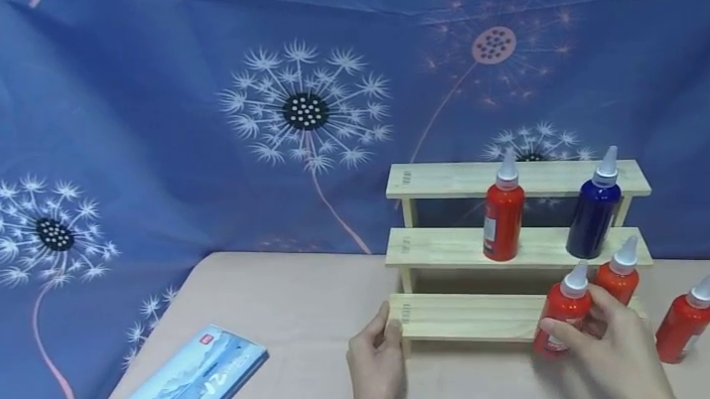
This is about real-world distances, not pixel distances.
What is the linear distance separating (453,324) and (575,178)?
0.762 feet

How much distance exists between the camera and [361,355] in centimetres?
46.8

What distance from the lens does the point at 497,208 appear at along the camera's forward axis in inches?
18.02

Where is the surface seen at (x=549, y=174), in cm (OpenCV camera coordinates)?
(22.5, -3.4, 51.6)

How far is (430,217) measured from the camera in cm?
65.0

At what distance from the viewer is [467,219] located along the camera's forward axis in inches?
24.98

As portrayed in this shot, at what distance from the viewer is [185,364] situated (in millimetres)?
563

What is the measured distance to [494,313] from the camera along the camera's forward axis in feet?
1.696

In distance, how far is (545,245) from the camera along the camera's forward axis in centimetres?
51.4

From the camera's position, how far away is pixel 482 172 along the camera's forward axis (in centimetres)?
55.8

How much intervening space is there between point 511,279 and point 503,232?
12.0 centimetres

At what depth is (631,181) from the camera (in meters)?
0.499

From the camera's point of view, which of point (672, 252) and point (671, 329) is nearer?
point (671, 329)

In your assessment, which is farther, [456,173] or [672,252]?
[672,252]

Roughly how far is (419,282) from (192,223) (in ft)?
1.111

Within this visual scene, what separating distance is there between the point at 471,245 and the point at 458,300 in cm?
8.1

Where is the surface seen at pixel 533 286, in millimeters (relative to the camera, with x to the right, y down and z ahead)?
(225, 121, 550)

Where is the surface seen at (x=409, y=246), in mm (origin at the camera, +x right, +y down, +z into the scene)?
(66, 62, 541)

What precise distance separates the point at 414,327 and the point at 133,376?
0.345 m

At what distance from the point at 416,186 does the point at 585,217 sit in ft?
0.637
